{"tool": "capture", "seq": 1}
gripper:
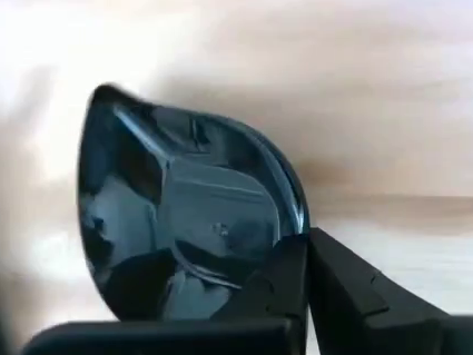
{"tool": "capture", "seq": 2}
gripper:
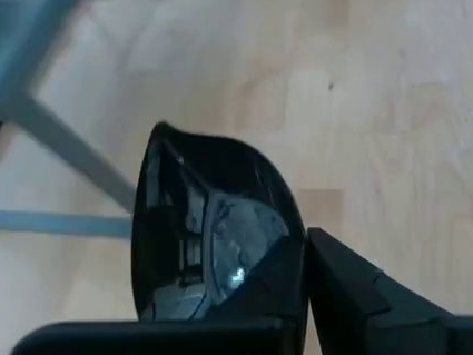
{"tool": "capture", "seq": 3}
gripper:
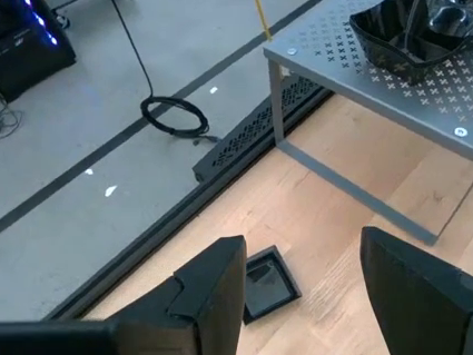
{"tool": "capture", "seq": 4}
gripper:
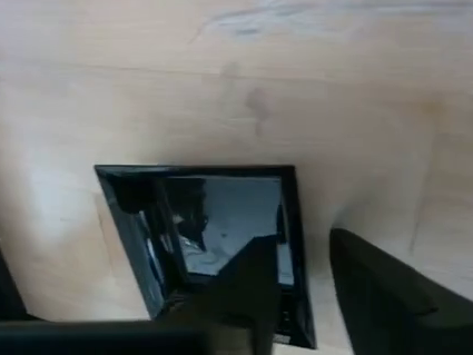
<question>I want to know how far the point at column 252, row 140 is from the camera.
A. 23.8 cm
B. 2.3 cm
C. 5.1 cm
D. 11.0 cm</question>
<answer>D.</answer>
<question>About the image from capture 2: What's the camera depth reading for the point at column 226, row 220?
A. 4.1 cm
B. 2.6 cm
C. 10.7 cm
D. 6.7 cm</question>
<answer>C.</answer>
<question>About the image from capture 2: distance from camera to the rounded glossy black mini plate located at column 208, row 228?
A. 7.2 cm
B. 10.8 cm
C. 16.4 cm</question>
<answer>B.</answer>
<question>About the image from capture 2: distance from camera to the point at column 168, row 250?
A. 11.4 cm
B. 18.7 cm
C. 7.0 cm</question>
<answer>A.</answer>
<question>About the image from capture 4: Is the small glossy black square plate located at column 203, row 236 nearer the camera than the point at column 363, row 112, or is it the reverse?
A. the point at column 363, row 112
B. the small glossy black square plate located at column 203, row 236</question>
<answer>A.</answer>
